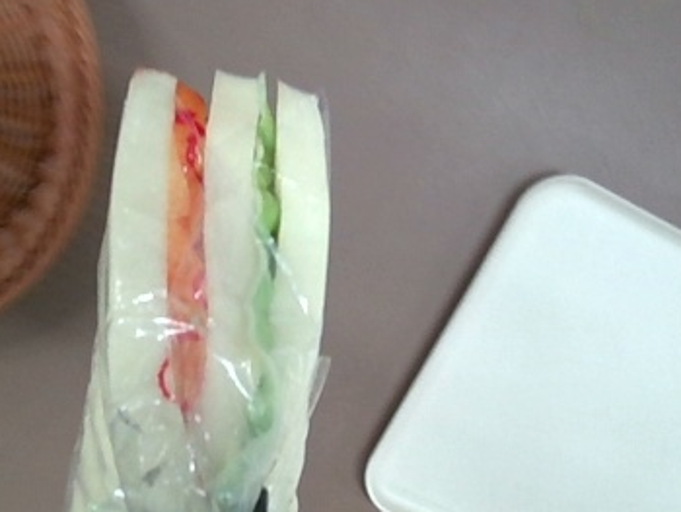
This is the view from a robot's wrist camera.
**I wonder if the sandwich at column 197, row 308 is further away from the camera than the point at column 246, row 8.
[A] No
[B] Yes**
[A] No

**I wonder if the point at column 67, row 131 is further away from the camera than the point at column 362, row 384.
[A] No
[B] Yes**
[A] No

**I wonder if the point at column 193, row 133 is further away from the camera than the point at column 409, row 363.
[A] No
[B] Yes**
[A] No

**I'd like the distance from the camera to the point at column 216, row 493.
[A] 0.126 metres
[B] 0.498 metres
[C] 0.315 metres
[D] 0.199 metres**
[A] 0.126 metres

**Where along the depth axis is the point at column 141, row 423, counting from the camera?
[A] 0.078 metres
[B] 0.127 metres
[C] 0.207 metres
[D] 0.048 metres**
[B] 0.127 metres

